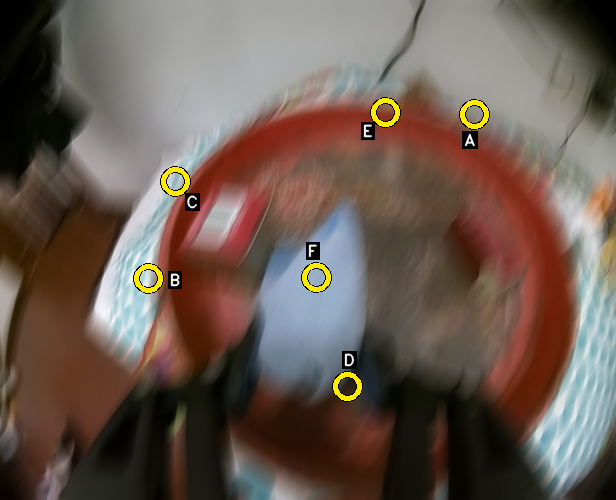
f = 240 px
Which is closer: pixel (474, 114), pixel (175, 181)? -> pixel (474, 114)
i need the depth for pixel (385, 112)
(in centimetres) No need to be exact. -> 22 centimeters
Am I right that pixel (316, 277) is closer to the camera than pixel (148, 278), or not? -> yep
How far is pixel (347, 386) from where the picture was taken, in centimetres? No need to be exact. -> 12 centimeters
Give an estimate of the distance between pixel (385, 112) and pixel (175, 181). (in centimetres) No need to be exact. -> 46 centimeters
